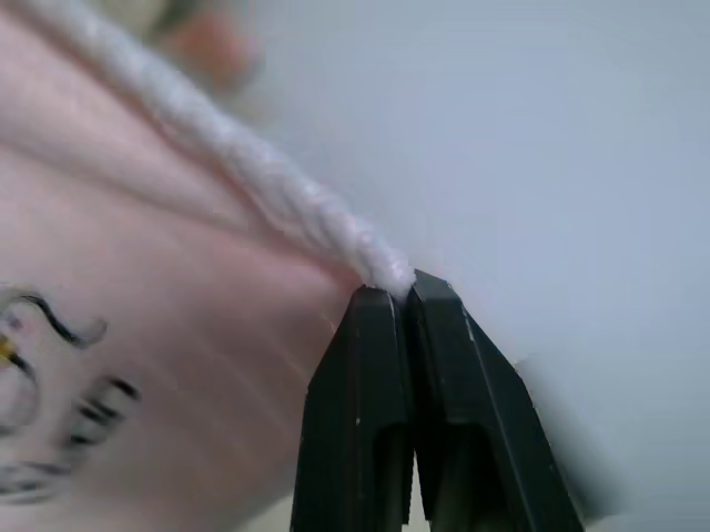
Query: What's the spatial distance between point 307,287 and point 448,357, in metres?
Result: ~0.041 metres
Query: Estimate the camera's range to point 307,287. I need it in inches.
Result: Point 307,287 sits about 3.9 inches away.
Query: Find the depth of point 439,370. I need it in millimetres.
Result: Approximately 67 millimetres.
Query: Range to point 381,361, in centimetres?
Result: Somewhere near 7.4 centimetres.
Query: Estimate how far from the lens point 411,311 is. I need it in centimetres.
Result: Estimated at 8.0 centimetres.
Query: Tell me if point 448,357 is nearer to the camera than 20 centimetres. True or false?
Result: true
